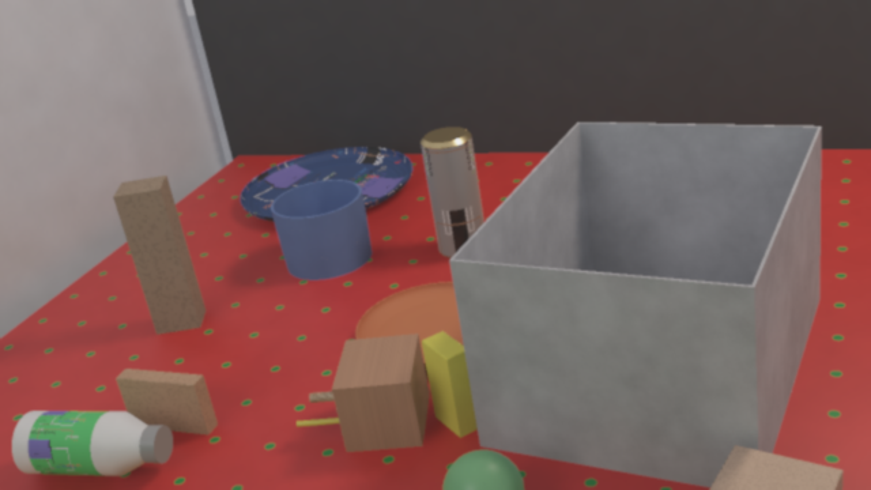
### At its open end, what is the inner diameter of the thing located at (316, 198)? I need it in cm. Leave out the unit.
9.5

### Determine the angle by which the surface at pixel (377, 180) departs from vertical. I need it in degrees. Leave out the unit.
90

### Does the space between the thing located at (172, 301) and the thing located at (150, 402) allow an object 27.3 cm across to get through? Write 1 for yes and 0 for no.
0

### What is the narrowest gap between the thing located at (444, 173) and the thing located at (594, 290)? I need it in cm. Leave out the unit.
13.9

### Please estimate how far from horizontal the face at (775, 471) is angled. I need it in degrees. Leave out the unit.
0

